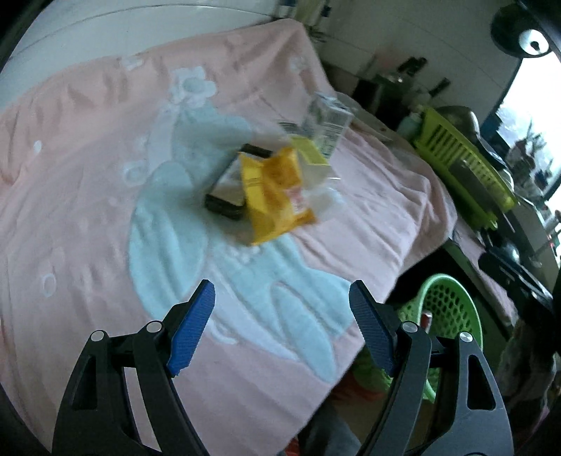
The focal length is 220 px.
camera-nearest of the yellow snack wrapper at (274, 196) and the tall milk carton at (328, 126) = the yellow snack wrapper
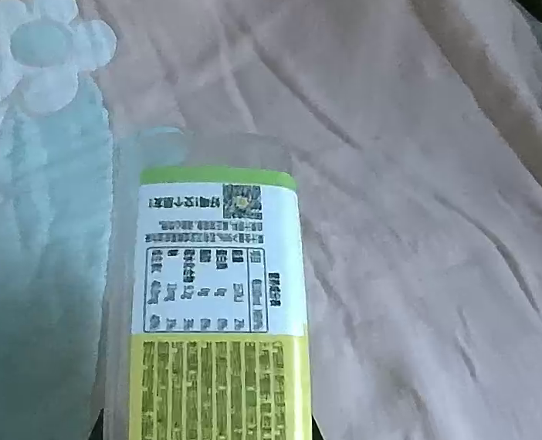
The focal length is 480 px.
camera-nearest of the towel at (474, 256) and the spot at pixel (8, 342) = the spot at pixel (8, 342)
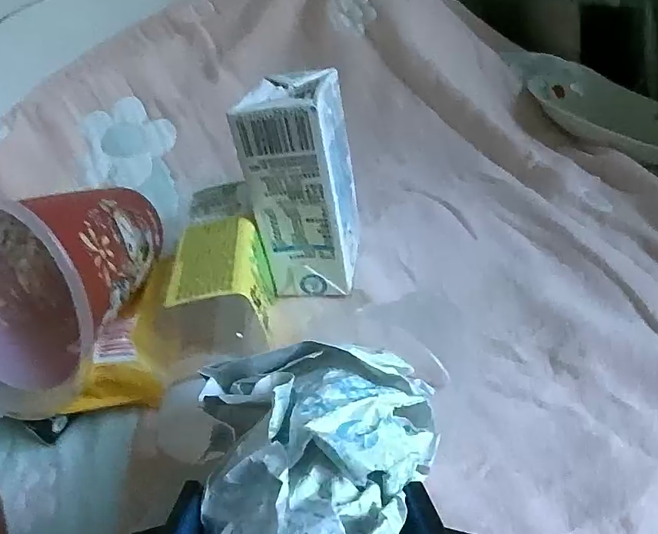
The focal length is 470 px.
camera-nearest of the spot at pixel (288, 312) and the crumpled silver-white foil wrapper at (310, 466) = the crumpled silver-white foil wrapper at (310, 466)
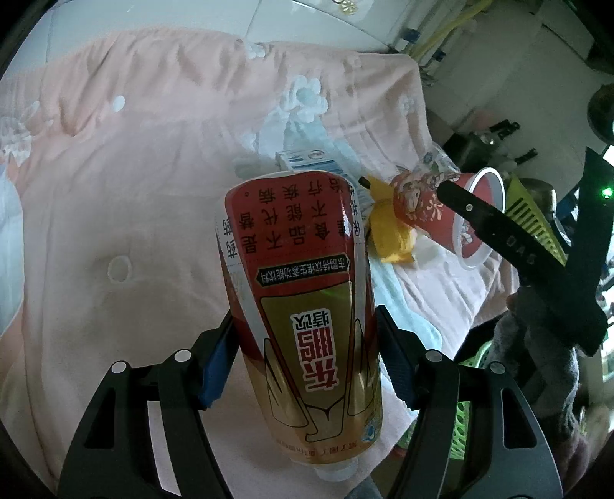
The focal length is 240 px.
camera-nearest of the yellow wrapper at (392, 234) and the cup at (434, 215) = the cup
